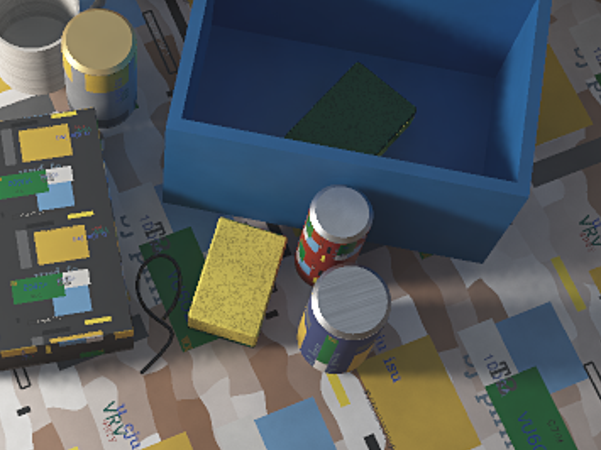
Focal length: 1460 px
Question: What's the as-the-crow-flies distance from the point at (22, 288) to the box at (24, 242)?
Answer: 0.04 m

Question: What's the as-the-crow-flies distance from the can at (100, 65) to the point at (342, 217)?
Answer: 0.25 m

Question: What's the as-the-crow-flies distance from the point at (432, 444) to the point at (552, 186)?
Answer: 0.28 m

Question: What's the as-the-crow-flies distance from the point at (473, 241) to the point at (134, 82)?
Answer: 0.34 m

